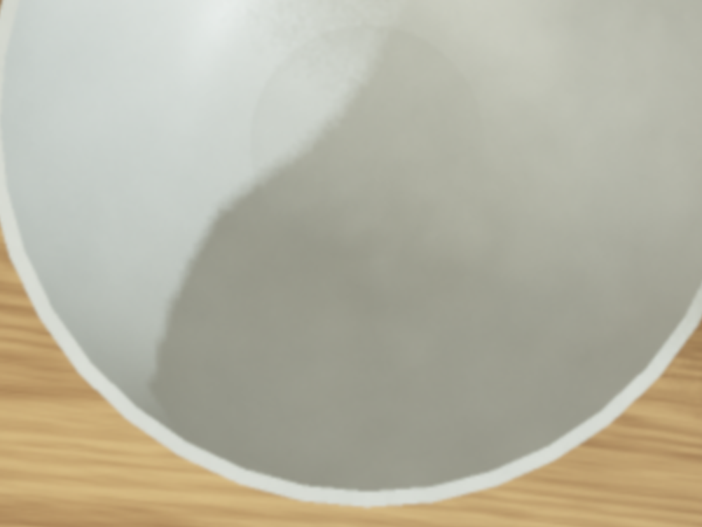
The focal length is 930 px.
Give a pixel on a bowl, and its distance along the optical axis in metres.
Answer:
(370,148), 0.237 metres

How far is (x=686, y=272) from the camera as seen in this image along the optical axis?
192 mm

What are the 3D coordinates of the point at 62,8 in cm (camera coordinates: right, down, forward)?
(-6.0, -5.3, 19.5)

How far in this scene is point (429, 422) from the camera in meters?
0.212

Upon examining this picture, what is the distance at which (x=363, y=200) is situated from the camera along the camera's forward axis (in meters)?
0.238

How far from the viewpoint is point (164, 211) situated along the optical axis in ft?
0.745

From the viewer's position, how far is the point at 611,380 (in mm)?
192

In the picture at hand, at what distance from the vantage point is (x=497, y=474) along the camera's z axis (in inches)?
7.36

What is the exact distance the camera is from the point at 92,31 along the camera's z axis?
0.206 meters

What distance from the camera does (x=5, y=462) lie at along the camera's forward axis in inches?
9.72
